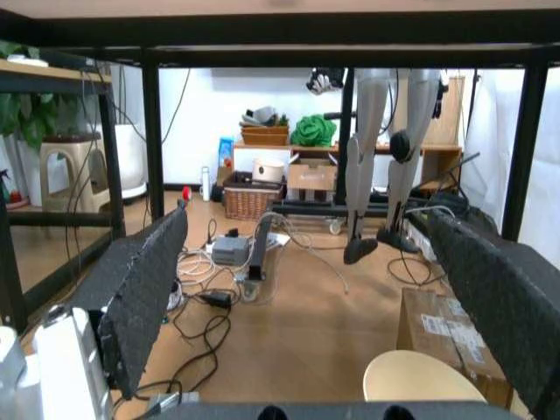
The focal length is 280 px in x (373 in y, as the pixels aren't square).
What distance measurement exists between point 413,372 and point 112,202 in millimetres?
1661

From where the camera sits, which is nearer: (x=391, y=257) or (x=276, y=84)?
(x=391, y=257)

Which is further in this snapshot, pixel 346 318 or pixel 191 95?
pixel 191 95

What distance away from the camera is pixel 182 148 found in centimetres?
259.9

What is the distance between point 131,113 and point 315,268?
2.081 meters

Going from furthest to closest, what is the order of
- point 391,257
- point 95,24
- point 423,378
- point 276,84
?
point 276,84
point 391,257
point 423,378
point 95,24

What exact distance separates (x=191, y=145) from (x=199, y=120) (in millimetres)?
190

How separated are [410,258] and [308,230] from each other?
2.119 ft

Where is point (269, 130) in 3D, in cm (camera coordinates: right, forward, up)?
(-7.6, 222.8, 46.3)

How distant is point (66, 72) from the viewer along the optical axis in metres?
1.214

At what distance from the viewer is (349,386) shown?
0.879 metres

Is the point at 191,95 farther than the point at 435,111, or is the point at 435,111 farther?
the point at 191,95

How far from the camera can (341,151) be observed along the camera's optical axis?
1.798 meters

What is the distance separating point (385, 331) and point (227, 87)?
1.996 metres

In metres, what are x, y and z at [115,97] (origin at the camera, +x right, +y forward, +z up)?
(-1.411, 2.423, 0.723)

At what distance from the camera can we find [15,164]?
225.8 cm

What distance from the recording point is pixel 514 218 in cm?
87.5

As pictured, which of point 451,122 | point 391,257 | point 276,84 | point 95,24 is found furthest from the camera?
point 276,84

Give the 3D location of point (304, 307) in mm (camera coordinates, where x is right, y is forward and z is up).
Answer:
(113, 1219, -319)

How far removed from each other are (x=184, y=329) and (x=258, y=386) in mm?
375

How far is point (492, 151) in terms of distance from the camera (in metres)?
1.818

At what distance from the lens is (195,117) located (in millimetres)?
2544

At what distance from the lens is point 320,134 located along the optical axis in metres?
2.189
